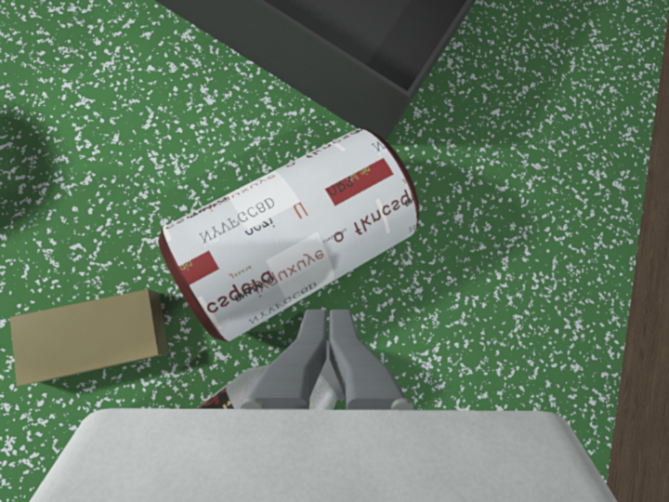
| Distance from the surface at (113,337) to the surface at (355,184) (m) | 0.15 |
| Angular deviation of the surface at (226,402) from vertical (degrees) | 38 |
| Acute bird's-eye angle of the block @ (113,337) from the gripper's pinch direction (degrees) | 13 |
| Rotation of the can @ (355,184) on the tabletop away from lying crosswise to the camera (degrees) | 31 |
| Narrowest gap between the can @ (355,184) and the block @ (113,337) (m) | 0.02 |
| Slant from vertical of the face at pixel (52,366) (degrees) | 90 |
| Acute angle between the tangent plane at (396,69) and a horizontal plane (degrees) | 0 |
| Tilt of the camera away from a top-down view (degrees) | 13 |
